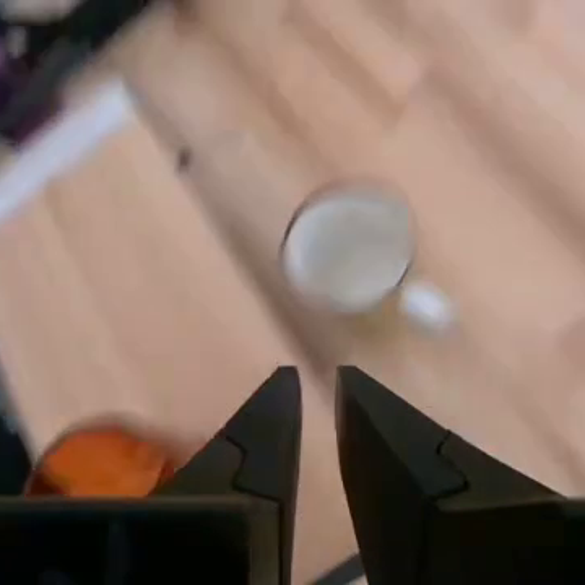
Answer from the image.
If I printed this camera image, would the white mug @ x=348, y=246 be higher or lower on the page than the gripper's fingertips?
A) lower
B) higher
B)

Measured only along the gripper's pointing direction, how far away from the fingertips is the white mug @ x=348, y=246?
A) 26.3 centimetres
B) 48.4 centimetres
A)

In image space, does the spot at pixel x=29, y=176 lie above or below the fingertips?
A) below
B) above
B)

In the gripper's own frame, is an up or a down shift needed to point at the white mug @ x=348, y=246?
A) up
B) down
B)

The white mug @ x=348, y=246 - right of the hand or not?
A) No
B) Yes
B)

